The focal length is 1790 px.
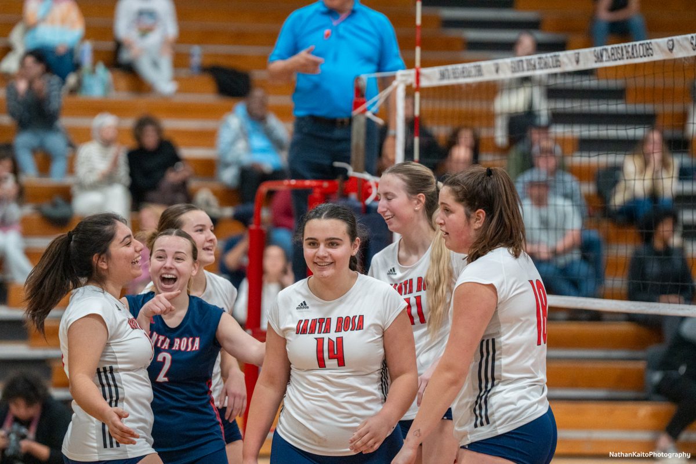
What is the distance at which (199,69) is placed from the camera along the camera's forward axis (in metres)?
24.1

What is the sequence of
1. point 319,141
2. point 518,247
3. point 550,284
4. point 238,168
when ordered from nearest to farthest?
point 518,247
point 319,141
point 550,284
point 238,168

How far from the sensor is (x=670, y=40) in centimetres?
912

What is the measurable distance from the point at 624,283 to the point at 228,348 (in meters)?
10.7

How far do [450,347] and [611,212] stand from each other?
12.5 m

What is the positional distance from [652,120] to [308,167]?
1051 cm

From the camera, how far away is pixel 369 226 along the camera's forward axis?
410 inches

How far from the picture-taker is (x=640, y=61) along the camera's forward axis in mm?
9500

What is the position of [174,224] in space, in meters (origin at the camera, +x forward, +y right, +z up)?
(8.87, -0.86, 0.04)

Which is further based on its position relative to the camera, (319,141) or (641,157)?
(641,157)

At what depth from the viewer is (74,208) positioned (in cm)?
1916

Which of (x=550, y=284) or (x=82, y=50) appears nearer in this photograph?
(x=550, y=284)

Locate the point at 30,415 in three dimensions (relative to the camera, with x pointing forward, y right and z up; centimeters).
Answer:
(1395, -248, -143)

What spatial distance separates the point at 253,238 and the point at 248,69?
13.2 m

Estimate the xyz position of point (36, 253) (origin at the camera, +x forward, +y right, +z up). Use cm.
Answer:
(1872, -326, -23)

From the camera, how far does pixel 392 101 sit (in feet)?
38.4

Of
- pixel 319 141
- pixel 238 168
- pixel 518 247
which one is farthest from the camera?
pixel 238 168

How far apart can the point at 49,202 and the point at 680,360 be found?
298 inches

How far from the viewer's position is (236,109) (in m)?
20.5

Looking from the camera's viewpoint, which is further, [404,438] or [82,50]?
[82,50]

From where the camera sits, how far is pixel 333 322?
6.96 m

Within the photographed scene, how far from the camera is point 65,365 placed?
709cm

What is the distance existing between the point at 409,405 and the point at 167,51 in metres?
16.3
